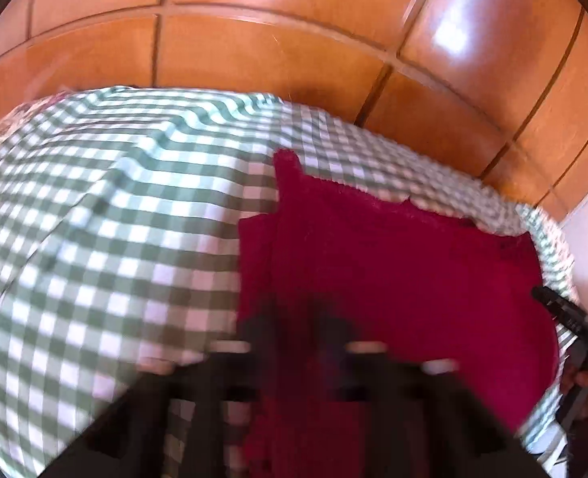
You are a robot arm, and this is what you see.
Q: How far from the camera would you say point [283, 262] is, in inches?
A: approx. 5.8 inches
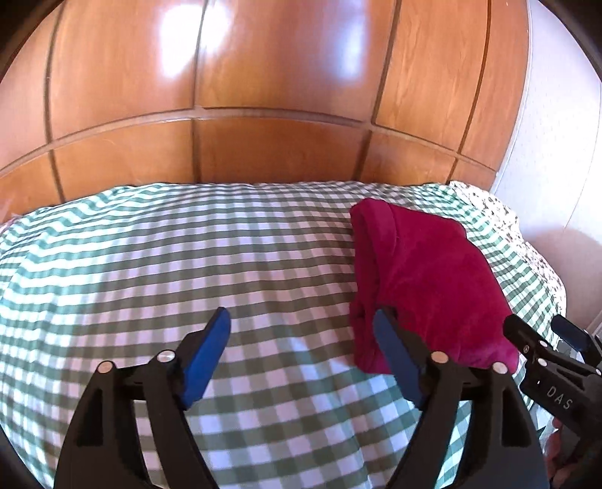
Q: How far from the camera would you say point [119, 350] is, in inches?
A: approx. 5.7 inches
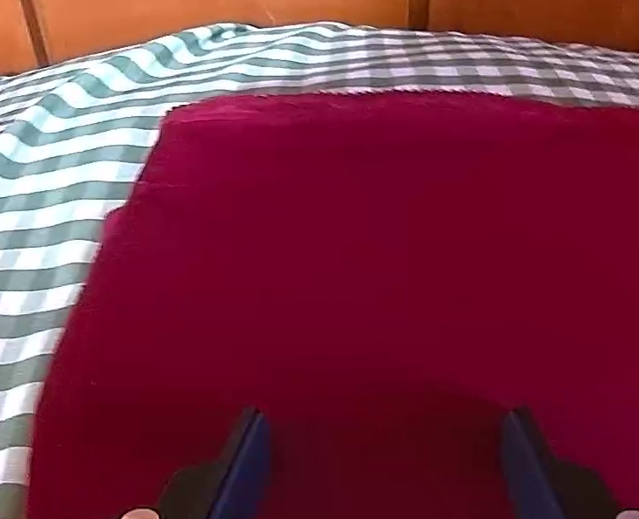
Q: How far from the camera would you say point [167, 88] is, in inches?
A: approx. 13.6 inches
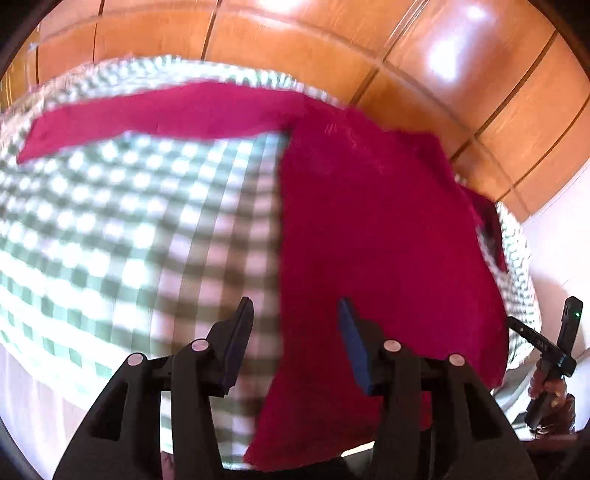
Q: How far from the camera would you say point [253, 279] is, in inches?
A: approx. 6.2 inches
